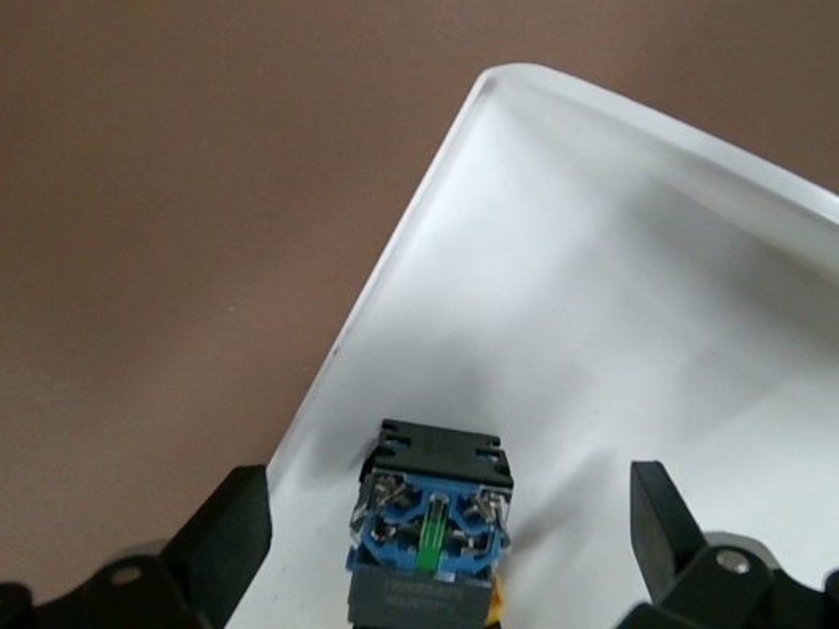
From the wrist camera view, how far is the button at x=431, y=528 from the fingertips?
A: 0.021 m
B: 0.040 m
A
